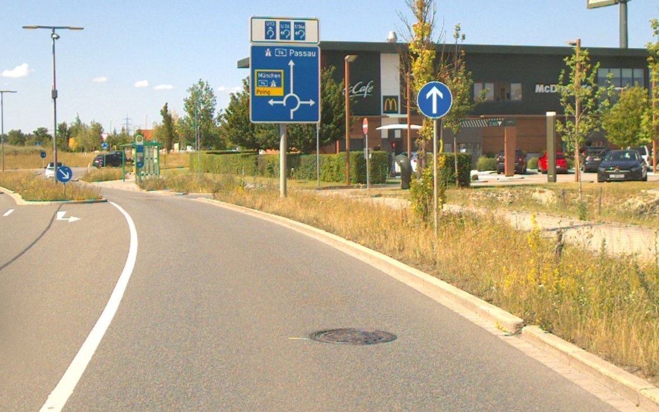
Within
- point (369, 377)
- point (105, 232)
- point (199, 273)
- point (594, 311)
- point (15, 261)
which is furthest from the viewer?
point (105, 232)

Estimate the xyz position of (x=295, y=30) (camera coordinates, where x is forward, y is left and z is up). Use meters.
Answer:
(32.32, 1.20, 5.86)

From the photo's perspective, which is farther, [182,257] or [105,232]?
[105,232]

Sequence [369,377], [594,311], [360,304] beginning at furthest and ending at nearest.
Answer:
[360,304]
[594,311]
[369,377]

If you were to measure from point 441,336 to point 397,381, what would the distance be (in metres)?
1.72

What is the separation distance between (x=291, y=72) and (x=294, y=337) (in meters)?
24.8

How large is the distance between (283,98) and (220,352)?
2522cm

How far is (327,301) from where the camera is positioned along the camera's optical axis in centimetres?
1019

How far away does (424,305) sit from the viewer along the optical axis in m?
9.97

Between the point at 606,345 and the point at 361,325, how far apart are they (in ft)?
8.04

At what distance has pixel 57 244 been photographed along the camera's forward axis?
56.9ft

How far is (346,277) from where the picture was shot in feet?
40.4

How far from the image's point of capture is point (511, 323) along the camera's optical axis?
28.4 ft

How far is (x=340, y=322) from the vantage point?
9.00 m

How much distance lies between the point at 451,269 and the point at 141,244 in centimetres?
744

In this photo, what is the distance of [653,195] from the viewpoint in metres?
32.2

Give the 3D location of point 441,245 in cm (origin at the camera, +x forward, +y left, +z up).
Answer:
(1336, -159, -53)

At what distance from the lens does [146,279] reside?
12106mm

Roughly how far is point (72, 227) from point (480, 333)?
15.4 metres

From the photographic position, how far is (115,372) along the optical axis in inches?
267

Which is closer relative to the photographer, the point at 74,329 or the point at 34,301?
the point at 74,329

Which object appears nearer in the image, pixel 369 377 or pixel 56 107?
pixel 369 377

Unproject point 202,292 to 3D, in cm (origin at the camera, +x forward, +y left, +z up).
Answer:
(1098, 149, -97)
